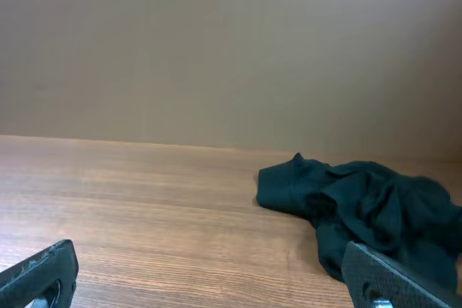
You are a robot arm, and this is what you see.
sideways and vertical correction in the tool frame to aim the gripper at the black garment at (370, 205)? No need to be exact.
Right: 194mm; down: 135mm

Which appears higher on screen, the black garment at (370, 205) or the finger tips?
The black garment at (370, 205)

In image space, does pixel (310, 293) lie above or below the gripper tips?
Below

